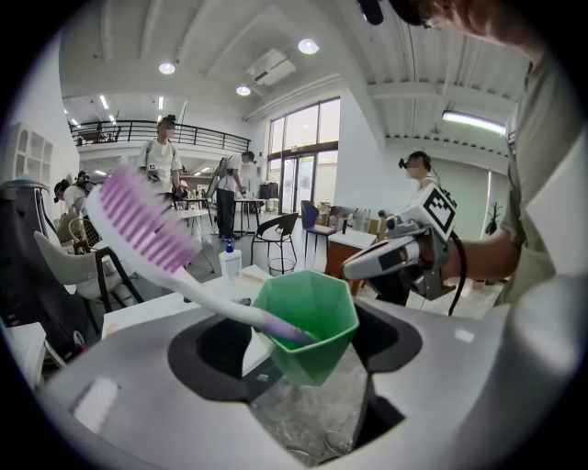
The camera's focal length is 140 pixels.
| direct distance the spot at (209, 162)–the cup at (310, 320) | 6.70 m |
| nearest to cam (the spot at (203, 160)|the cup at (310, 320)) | The cup at (310, 320) |
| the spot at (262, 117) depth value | 4.91 m |
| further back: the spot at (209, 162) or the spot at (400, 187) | The spot at (209, 162) |
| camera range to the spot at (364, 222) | 3.21 m |
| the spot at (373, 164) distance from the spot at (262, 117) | 5.20 m |
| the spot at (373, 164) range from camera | 3.01 m |
